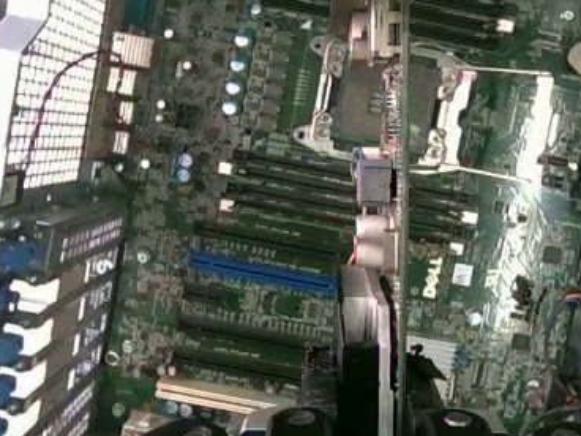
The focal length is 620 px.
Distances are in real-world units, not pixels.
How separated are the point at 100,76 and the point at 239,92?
0.079m

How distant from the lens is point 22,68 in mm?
243

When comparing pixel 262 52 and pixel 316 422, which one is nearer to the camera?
pixel 316 422

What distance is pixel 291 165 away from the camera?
0.381 meters

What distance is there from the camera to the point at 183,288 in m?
0.398

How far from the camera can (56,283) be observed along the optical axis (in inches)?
12.09

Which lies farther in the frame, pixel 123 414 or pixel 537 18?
pixel 123 414

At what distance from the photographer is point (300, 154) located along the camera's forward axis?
381 mm

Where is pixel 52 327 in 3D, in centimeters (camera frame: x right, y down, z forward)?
(-11.6, 5.3, 31.6)

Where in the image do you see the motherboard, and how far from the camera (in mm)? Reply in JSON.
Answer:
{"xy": [229, 193], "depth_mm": 375}

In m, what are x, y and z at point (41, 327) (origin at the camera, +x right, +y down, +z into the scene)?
(-0.115, 0.051, 0.301)

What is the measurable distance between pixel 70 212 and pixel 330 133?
0.505 feet

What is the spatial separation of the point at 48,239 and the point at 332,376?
19.2cm

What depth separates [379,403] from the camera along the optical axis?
131mm

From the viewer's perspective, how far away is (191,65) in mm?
370

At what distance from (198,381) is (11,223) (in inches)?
6.56

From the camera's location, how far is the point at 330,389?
130 millimetres

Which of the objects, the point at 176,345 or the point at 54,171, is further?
the point at 176,345
